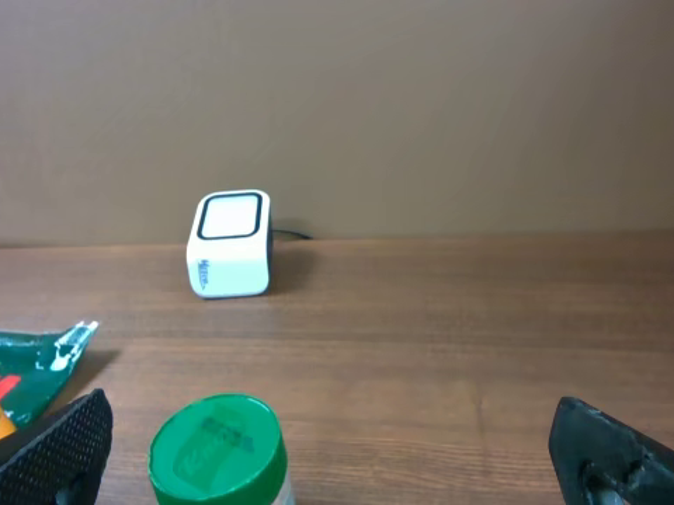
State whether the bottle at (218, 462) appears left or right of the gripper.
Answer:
left
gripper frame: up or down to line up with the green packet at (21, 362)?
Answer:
down
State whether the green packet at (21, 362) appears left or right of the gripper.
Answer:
left
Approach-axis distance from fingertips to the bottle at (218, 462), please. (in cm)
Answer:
8
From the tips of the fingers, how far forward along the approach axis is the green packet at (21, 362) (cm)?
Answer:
25
